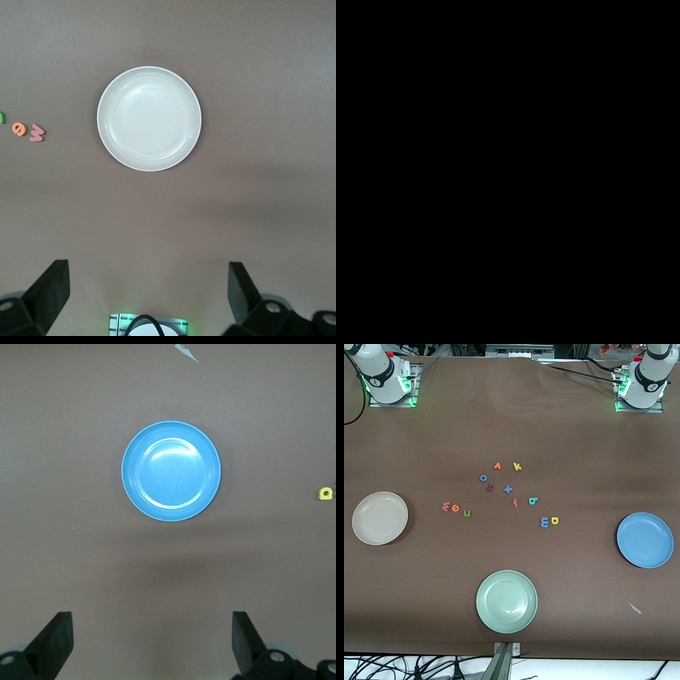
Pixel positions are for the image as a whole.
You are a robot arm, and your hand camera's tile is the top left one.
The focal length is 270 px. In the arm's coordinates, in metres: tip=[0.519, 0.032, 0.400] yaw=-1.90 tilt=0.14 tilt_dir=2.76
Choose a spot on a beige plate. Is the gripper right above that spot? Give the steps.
Beige plate: pixel (149, 118)
Going straight down, the gripper lands at: (162, 149)
Offset right in the image ≈ -0.026 m
Offset up in the image ≈ 0.061 m
Image right, in the arm's axes = (cos(yaw), sin(yaw)) = (cos(-1.90), sin(-1.90)) = (-0.323, -0.946)
Image up, in the arm's axes = (-sin(yaw), cos(yaw)) = (0.946, -0.323)
Move = offset right * image right + offset up * image up = -0.026 * (-0.323, -0.946) + 0.061 * (0.946, -0.323) = (0.066, 0.005) m
New position = tip + move = (0.519, 0.032) + (0.066, 0.005) = (0.585, 0.037) m
Distance to move = sqrt(0.066^2 + 0.005^2) = 0.066 m
Lined up (within 0.02 m)? 0.066 >= 0.02, so no
